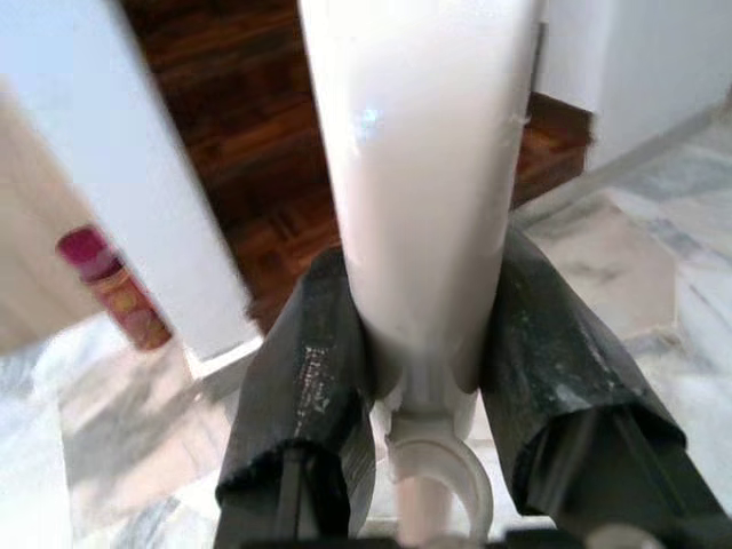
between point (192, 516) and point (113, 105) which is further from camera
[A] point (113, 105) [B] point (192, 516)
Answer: B
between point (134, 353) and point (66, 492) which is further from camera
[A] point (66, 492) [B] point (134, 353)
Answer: B
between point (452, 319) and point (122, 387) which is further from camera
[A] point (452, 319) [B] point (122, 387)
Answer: B
